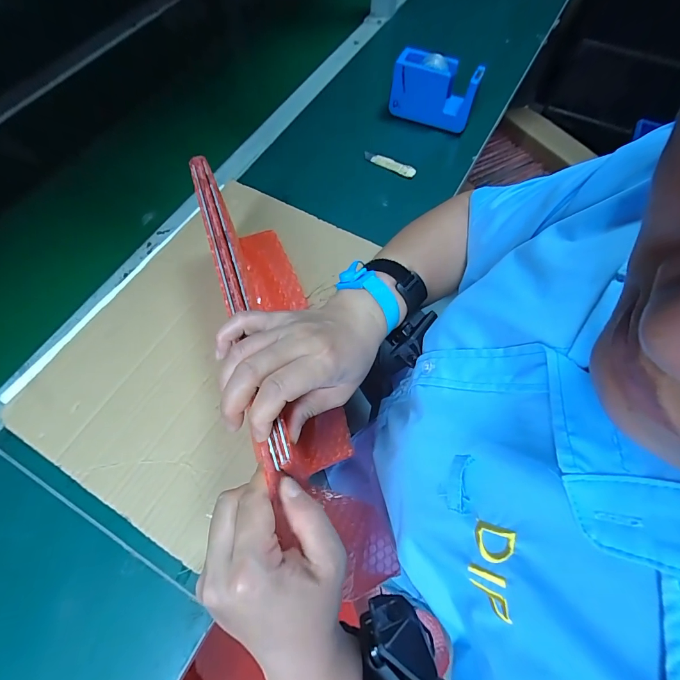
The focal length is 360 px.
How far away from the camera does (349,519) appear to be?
355 mm

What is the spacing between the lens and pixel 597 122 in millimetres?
1359

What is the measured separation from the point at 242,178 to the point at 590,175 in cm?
44.5

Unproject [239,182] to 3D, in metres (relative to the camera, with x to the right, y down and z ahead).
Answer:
(-0.150, -0.236, 0.539)

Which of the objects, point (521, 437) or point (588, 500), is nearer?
point (588, 500)

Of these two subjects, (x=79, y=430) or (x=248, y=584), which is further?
(x=79, y=430)

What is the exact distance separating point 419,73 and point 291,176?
0.245m

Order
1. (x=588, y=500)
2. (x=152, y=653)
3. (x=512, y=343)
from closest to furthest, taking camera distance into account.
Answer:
1. (x=588, y=500)
2. (x=512, y=343)
3. (x=152, y=653)

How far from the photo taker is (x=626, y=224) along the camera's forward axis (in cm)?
23.9

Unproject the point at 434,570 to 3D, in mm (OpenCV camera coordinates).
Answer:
(60, 147, 229)

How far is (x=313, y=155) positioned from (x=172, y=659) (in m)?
0.628

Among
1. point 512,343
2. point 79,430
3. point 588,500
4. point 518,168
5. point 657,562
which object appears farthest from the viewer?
point 518,168

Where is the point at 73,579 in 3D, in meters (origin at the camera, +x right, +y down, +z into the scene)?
(-0.249, 0.224, 0.336)

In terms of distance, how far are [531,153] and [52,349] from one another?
159.3 centimetres

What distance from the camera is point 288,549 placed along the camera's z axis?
0.775ft

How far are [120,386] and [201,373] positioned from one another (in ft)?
0.313

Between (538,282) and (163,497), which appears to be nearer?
(538,282)

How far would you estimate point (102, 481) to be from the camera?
0.359 m

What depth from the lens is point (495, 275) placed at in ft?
0.972

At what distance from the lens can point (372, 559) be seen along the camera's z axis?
35.8 centimetres

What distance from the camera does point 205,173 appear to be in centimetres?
35.7

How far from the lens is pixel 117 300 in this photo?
45.1 cm

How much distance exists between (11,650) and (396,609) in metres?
0.343
